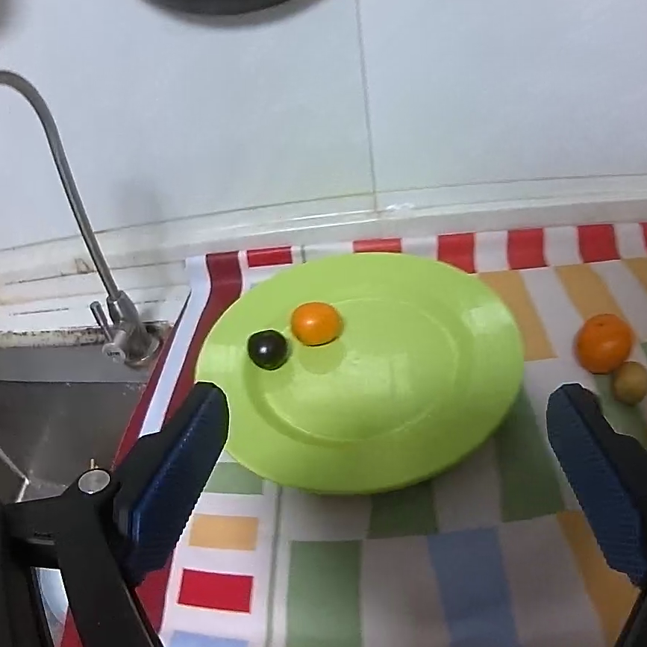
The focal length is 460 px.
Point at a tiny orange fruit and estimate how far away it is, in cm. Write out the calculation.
Pixel: (316, 322)
Edges: (290, 323), (342, 323)
Apparent size = 342 - 290 = 52 px
Physical size: about 3.6 cm
Depth = focal length * physical size / apparent size = 460 * 3.6 / 52 = 31.8 cm
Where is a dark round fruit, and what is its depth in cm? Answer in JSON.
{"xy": [266, 345], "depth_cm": 29.7}
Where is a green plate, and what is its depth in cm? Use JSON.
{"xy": [423, 369], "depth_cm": 29.6}
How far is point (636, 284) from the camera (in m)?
0.356
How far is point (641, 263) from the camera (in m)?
0.383
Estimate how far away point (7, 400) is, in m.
0.306
